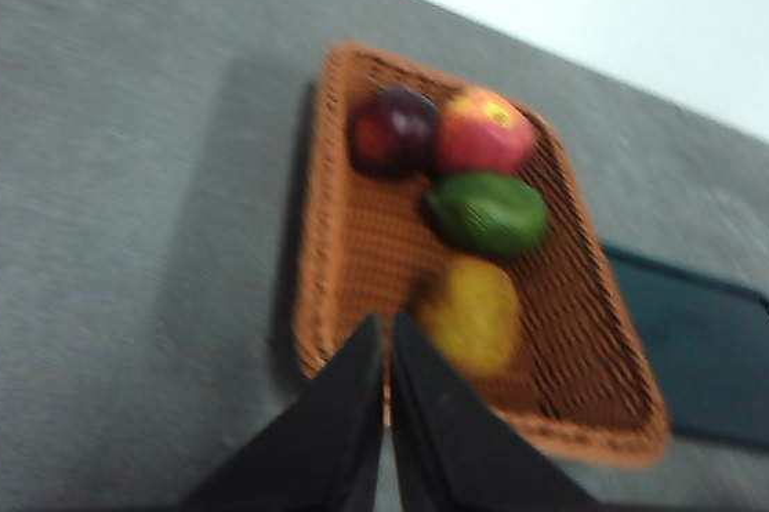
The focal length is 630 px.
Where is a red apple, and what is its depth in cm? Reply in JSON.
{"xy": [485, 135], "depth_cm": 42.2}
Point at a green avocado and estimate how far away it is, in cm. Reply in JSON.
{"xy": [489, 214], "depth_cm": 39.2}
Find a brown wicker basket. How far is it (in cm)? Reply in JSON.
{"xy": [577, 391], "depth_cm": 35.0}
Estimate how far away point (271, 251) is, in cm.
36.4
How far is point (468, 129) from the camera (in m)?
0.43
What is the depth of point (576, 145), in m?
0.63
